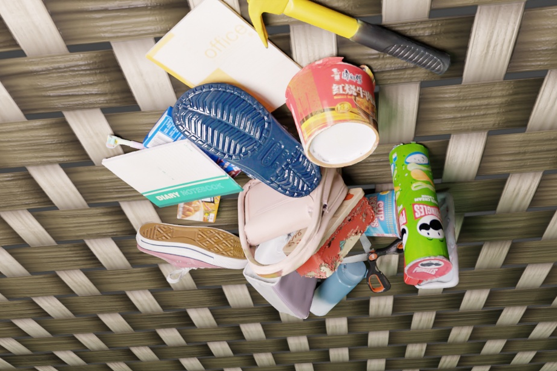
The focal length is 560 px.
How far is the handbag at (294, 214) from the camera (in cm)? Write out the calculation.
Opposite edges: (238, 195), (346, 195)
True span across the line of sight ≈ 18.3 cm
Span in the image = 346 − 238 = 108 px
Depth = focal length × true span ÷ span in the image = 560 × 18.3 ÷ 108 = 94.9 cm
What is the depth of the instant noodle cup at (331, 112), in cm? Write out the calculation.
Opposite edges: (331, 56), (331, 167)
True span across the line of sight ≈ 16.3 cm
Span in the image = 167 − 56 = 111 px
Depth = focal length × true span ÷ span in the image = 560 × 16.3 ÷ 111 = 82.2 cm
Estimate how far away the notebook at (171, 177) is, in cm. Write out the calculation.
Opposite edges: (102, 161), (241, 189)
True span across the line of sight ≈ 24.5 cm
Span in the image = √((241 − 102)² + (189 − 161)²) = 142 px
Depth = focal length × true span ÷ span in the image = 560 × 24.5 ÷ 142 = 96.6 cm
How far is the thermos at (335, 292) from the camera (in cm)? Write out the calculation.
Opposite edges: (310, 312), (363, 261)
True span across the line of sight ≈ 17.8 cm
Span in the image = √((363 − 310)² + (312 − 261)²) = 74 px
Depth = focal length × true span ÷ span in the image = 560 × 17.8 ÷ 74 = 134.7 cm
